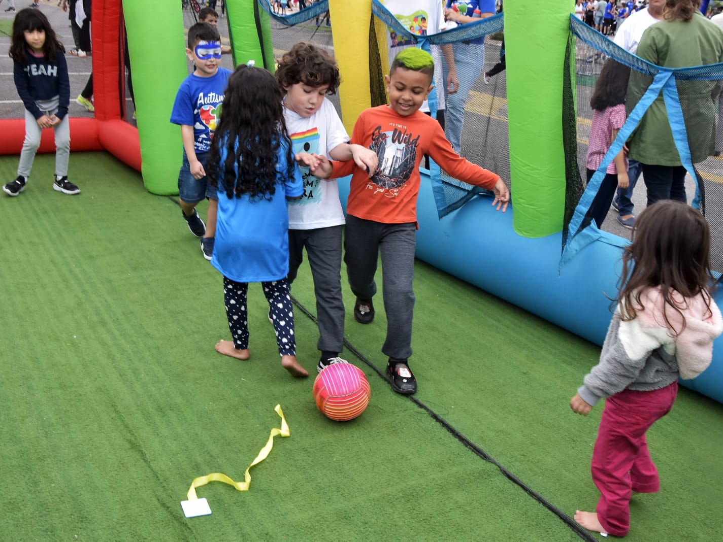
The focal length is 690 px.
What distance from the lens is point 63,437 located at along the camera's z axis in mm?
3176

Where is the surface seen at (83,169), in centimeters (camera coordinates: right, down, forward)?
(-300, -109, 744)

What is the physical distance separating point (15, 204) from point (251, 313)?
298cm

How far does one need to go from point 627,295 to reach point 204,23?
3.74 meters

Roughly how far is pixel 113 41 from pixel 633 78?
5716mm

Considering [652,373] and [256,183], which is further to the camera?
[256,183]

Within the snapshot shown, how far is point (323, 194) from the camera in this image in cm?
364

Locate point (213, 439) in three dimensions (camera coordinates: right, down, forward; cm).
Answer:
(-70, 79, 327)

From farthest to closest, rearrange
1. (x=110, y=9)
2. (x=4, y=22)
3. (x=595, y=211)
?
(x=4, y=22) → (x=110, y=9) → (x=595, y=211)

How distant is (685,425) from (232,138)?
273 cm

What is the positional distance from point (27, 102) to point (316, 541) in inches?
199

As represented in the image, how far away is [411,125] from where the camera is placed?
142 inches

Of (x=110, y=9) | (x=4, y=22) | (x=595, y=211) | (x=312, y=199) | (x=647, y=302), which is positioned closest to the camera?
(x=647, y=302)

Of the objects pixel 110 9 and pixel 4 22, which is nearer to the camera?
pixel 110 9

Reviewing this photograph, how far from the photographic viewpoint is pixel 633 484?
2928 mm

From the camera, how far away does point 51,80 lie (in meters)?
6.14

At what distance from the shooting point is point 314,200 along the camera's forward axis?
3.62 meters

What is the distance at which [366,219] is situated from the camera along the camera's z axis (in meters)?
3.70

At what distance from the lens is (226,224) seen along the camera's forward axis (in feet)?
11.3

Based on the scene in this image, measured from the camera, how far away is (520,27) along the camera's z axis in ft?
13.5

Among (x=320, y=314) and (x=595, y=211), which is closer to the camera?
(x=320, y=314)

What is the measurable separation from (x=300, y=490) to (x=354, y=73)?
359 cm

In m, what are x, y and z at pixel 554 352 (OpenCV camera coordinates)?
(1.18, 0.50, 4.26)
